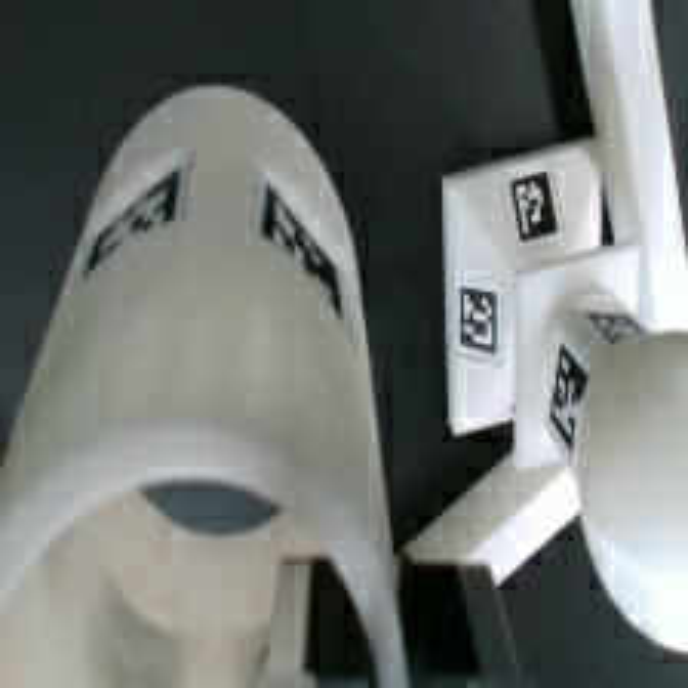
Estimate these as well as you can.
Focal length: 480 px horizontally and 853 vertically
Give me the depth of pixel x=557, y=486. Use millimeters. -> 274 mm
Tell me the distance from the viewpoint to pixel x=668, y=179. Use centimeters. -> 24.6 cm
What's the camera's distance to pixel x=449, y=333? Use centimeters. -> 27.6 cm
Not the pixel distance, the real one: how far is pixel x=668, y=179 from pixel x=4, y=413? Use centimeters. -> 35.5 cm
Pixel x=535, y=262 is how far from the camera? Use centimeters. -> 25.5 cm
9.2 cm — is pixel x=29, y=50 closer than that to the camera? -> nope
